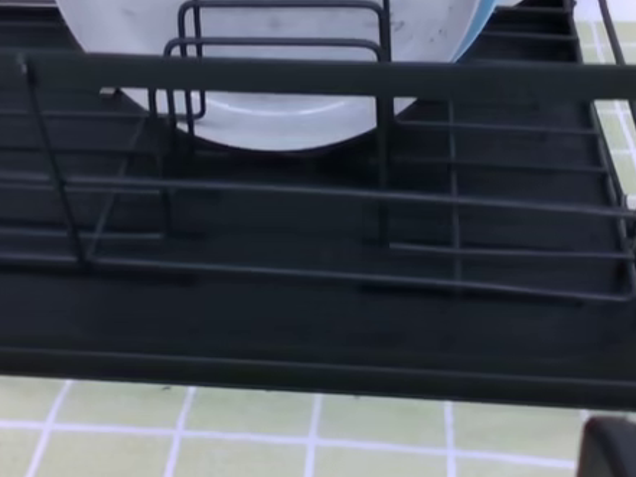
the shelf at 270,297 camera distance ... 33.8 cm
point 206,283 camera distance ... 34.2 cm
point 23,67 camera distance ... 26.8 cm
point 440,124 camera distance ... 41.9 cm
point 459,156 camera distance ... 40.8 cm
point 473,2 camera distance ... 38.3 cm
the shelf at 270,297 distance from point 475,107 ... 16.5 cm
